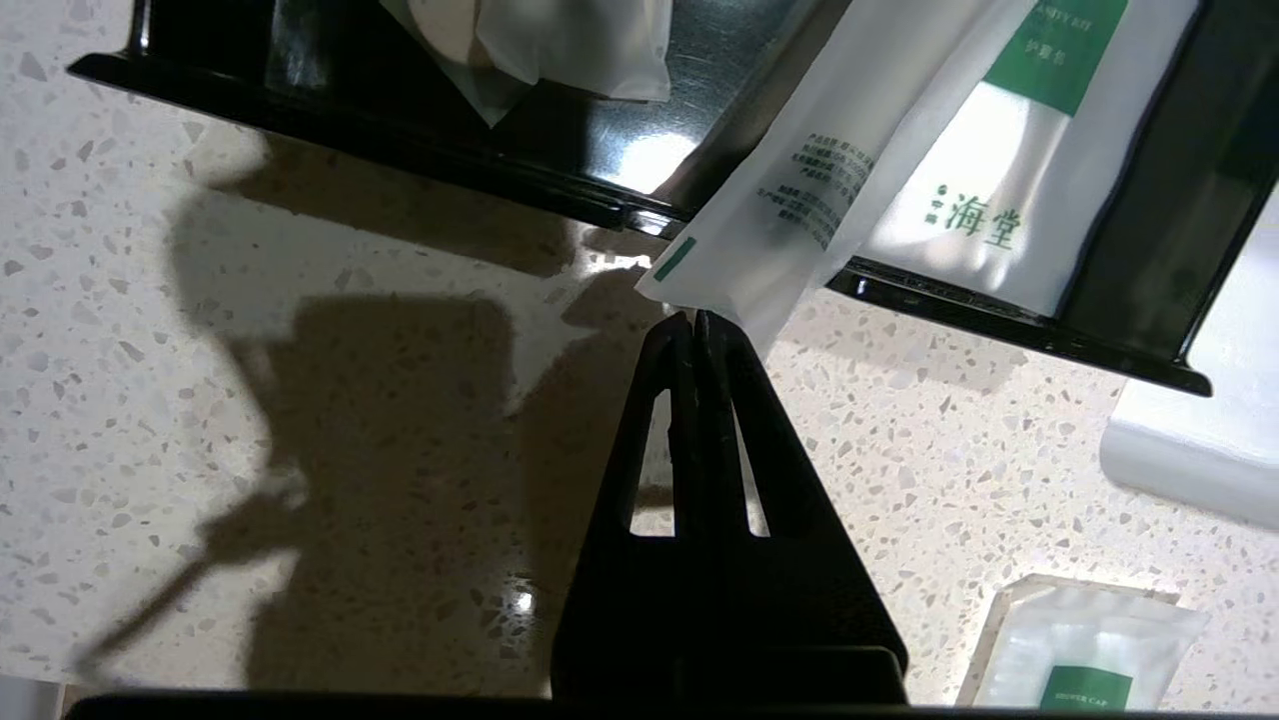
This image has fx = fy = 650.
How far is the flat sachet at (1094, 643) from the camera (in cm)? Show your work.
True size ≈ 7.0 cm
Endpoints: (979, 639), (1190, 647)
Apparent size = √((1190 − 979)² + (647 − 639)²) = 211 px
Distance = focal length × true size ÷ apparent size = 650 × 7.0 ÷ 211 = 21.6 cm
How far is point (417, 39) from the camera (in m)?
0.133
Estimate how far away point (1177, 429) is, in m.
0.201
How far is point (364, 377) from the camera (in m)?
0.162
